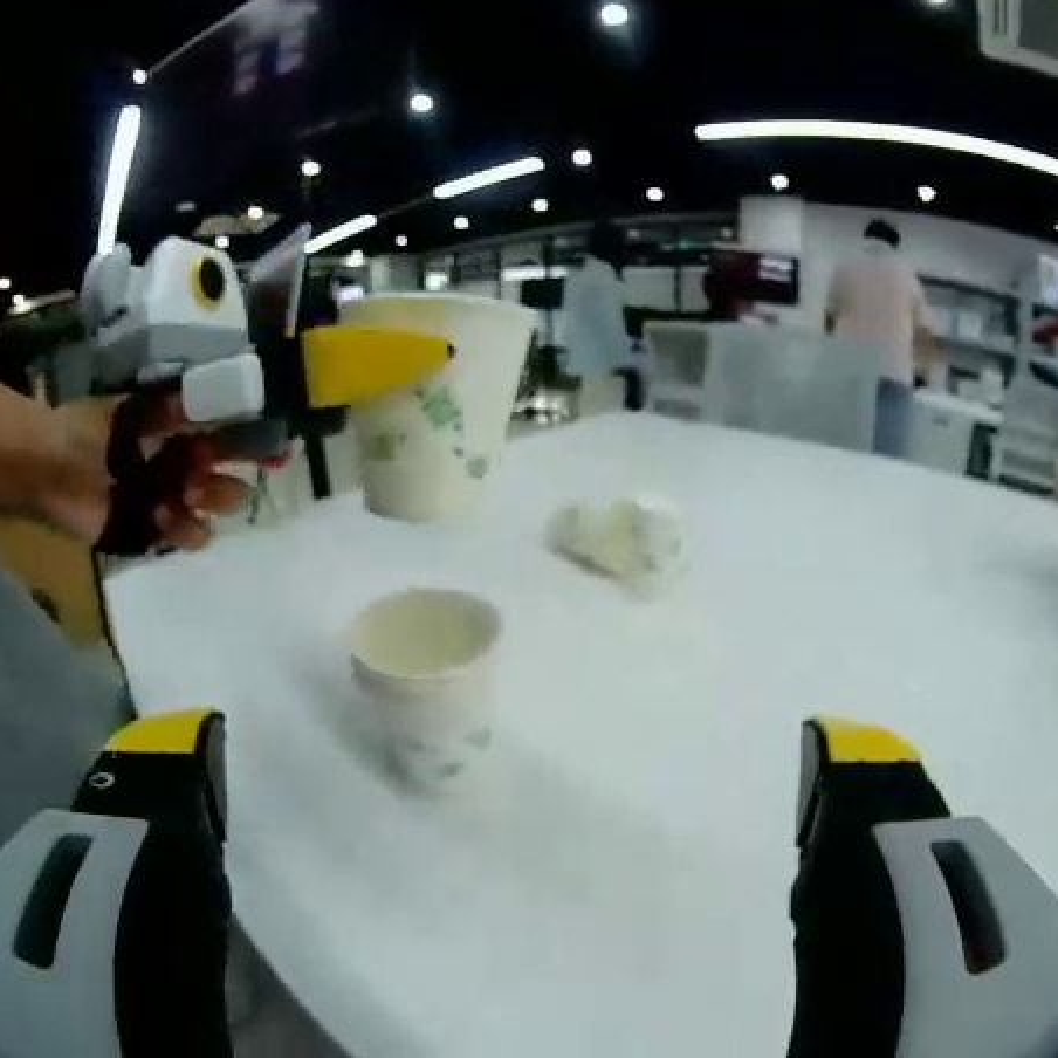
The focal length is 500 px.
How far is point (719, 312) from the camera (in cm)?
266.6
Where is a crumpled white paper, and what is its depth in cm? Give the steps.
Position in the image: (619, 534)
Endpoints: (615, 497), (615, 579)
Apparent size = 579 − 497 = 82 px
True size ≈ 7.6 cm
Depth = focal length × true size / apparent size = 500 × 7.6 / 82 = 46.3 cm
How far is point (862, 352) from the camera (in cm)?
87.1
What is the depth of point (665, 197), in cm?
475.6
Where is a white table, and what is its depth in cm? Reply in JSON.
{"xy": [857, 637], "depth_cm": 32.9}
